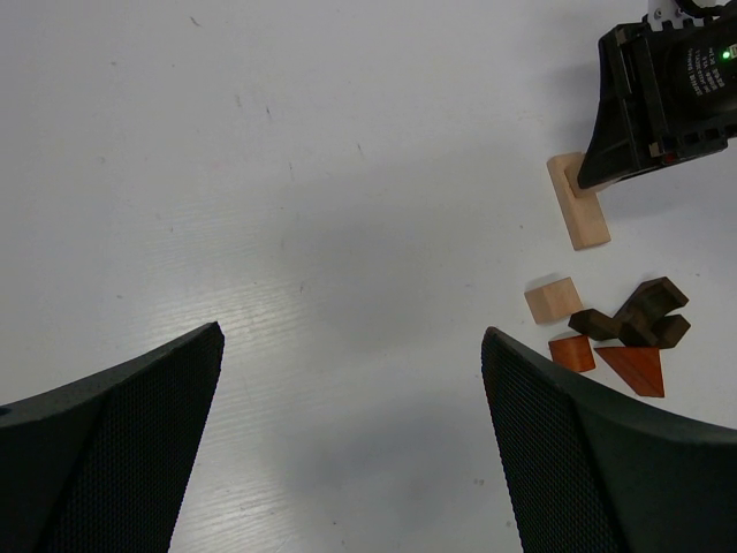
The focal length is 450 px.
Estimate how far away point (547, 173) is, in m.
0.425
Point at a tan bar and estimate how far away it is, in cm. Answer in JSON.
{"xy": [578, 210], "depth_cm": 40.7}
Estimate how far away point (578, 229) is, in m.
0.404
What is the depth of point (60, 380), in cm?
33.2
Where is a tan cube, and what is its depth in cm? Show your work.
Location: (553, 300)
Edge pixels: (531, 310), (577, 292)
Span in pixels = sqrt((577 - 531)^2 + (310 - 292)^2) = 49 px
Physical span: about 4.0 cm
Depth = focal length * physical span / span in pixels = 450 * 4.0 / 49 = 36.7 cm
